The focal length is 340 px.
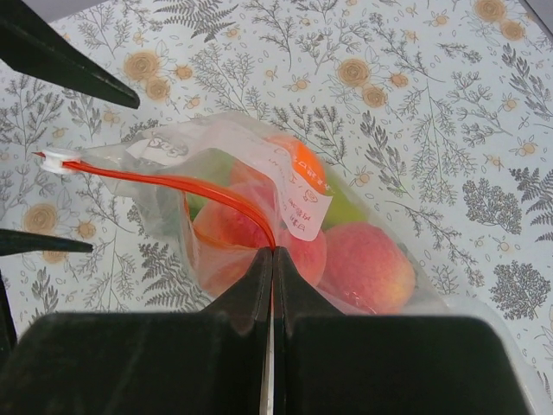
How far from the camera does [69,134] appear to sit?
40.5cm

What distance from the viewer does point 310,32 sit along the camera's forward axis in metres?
0.43

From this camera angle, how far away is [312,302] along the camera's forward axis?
0.282 ft

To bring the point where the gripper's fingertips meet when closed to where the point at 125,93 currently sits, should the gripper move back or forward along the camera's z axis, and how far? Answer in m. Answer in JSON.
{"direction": "forward", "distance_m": 0.038}

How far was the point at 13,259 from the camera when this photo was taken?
14.51 inches

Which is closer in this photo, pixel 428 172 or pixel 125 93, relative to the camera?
pixel 125 93

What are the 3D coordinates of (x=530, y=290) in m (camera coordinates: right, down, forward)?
(0.262, 0.081, 0.346)

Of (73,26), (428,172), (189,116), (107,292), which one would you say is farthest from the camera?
(73,26)

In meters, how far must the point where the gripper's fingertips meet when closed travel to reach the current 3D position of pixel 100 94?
0.14

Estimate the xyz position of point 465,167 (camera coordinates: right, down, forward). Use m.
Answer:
(0.213, -0.050, 0.381)

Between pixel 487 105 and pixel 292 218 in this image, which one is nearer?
pixel 292 218

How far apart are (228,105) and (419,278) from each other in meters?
0.29

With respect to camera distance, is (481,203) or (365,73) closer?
(481,203)

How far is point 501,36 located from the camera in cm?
42.2

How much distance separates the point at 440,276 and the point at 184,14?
0.45 metres

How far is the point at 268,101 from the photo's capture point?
408 mm

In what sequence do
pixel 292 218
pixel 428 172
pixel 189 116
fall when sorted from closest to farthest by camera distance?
pixel 292 218, pixel 428 172, pixel 189 116

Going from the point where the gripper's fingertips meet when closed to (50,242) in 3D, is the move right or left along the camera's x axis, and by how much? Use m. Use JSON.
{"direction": "left", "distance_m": 0.108}

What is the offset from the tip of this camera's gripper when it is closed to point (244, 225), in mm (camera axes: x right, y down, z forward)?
(-14, -12, 14)

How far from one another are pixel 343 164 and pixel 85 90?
0.27 m

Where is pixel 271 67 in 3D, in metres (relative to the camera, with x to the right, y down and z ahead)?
(-0.006, -0.179, 0.420)

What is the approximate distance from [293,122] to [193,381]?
39.0 cm

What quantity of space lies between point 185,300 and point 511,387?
0.35m

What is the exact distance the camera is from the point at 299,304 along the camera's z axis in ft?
0.28

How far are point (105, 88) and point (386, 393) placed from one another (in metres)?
0.20

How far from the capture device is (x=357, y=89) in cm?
40.9

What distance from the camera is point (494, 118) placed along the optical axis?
39.5 cm
